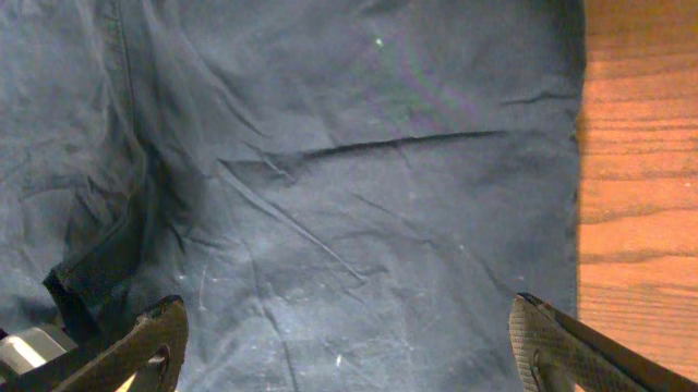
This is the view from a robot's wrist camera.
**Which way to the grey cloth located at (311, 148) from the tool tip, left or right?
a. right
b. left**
b

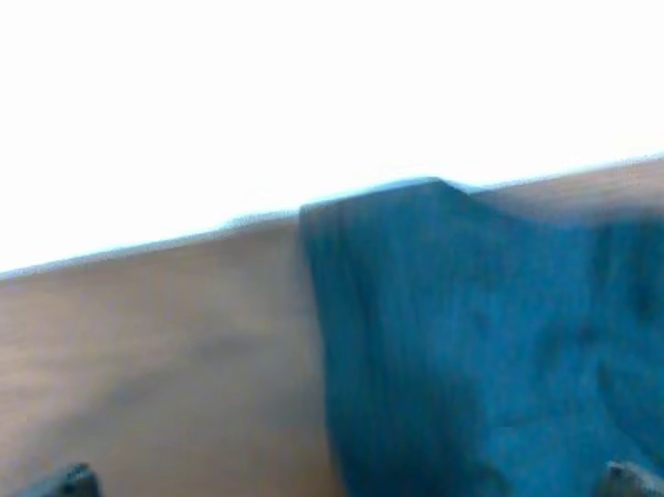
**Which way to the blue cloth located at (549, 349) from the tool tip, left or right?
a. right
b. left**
a

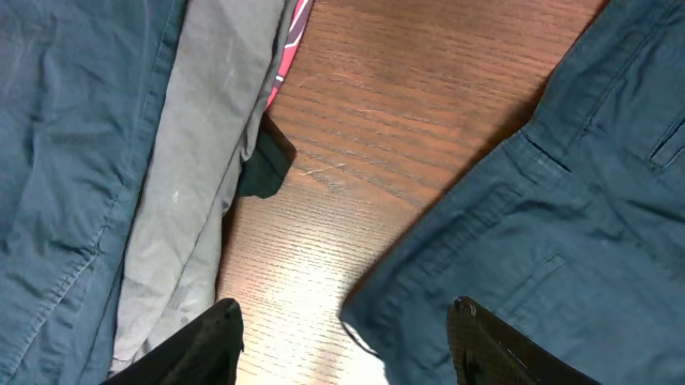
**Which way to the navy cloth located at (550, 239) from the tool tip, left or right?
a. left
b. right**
b

